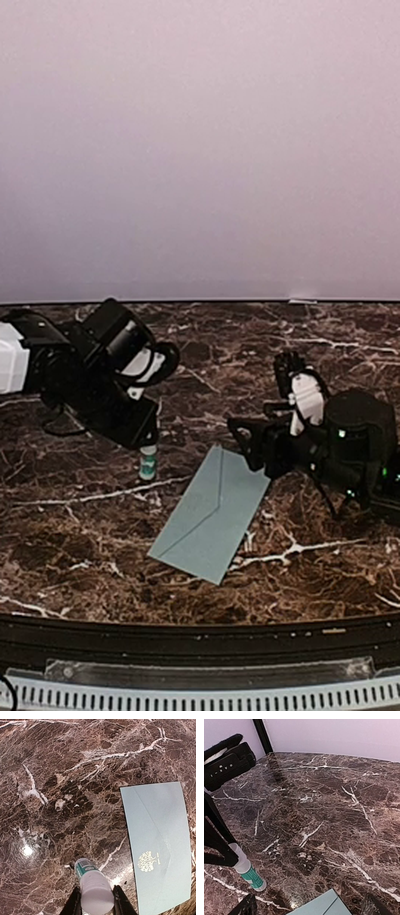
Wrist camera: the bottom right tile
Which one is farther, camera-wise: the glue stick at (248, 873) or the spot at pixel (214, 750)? the glue stick at (248, 873)
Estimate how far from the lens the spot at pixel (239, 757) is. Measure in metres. 0.139 metres
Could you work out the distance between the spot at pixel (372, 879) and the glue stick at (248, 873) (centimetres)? 17.1 centimetres
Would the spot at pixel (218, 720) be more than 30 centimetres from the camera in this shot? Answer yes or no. yes
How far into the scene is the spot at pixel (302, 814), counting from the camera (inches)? 15.0 inches
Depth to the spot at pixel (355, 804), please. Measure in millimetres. 359 millimetres
